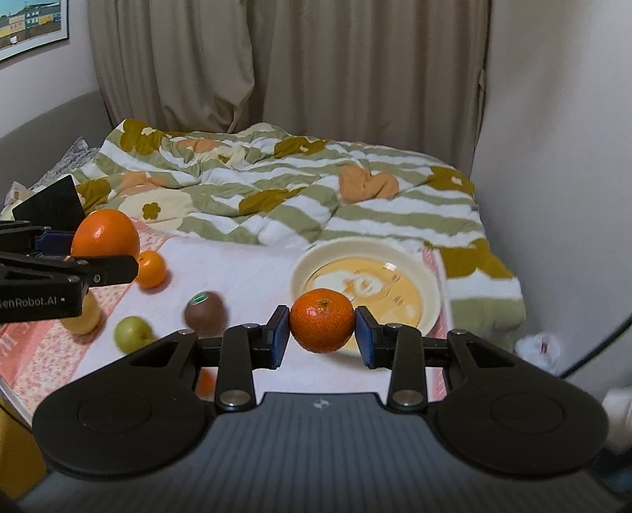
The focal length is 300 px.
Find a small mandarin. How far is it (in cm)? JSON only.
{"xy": [322, 324], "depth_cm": 13.0}
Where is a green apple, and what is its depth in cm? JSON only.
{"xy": [132, 334], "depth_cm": 28.5}
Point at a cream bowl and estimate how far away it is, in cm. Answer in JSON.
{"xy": [427, 283], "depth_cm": 39.0}
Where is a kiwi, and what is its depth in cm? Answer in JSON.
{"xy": [205, 312], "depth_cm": 33.0}
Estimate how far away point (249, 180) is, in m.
1.042
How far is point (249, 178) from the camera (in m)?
1.048
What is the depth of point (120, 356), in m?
0.303
